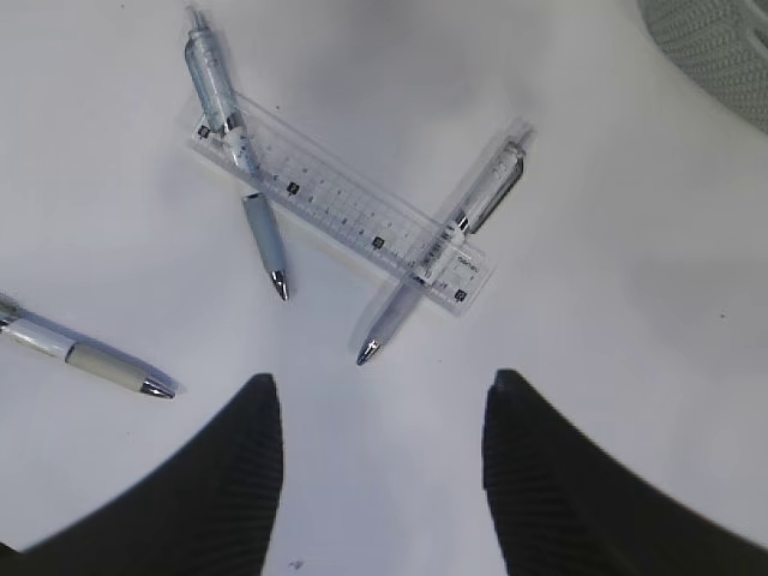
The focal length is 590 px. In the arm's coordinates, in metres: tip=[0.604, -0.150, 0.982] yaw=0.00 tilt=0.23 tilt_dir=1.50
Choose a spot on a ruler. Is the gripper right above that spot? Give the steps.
Ruler: at (343, 205)
Where the gripper would land: (368, 246)
Offset right in the picture ≈ -0.012 m
Offset up in the picture ≈ 0.020 m
Picture right, in the arm's axes = (cos(yaw), sin(yaw)) = (cos(0.00), sin(0.00)) = (1.000, 0.000)
Picture up, in the arm's axes = (-sin(yaw), cos(yaw)) = (0.000, 1.000)
Move = offset right · picture right + offset up · picture up = -0.012 · (1.000, 0.000) + 0.020 · (0.000, 1.000) = (-0.012, 0.020) m
Goal = tip + move = (0.604, -0.150) + (-0.012, 0.020) = (0.592, -0.130) m
Distance to move = √((-0.012)² + 0.020²) = 0.023 m
Lined up (within 0.02 m)? 0.023 ≥ 0.02, so no
